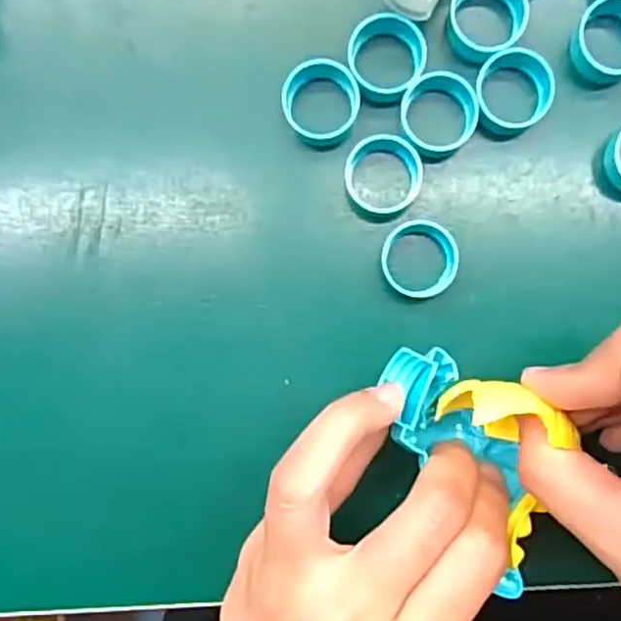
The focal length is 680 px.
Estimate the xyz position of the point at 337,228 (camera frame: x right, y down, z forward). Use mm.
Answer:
(10, -28, 245)

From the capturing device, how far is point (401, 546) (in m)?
0.19

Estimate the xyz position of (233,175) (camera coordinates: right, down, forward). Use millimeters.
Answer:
(-26, -46, 245)

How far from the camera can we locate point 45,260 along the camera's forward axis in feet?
0.81

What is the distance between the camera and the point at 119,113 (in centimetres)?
24.5

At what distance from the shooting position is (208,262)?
24.7cm

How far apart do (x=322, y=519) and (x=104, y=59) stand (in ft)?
0.56

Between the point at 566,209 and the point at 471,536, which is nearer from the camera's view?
the point at 471,536

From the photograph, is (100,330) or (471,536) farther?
(100,330)

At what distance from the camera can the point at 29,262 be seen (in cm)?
24.7

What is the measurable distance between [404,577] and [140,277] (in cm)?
13.6

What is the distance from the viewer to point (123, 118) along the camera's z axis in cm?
24.4

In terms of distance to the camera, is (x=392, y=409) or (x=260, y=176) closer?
(x=392, y=409)

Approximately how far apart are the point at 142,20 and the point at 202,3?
0.070 ft

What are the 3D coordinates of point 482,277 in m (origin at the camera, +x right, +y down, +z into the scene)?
(0.060, -0.011, 0.240)

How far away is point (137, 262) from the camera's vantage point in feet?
0.81

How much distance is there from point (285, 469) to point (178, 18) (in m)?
0.16

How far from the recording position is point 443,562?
18.6 centimetres

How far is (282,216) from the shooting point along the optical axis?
246 mm

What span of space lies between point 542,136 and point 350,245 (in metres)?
0.08

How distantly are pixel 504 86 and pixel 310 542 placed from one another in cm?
17.1
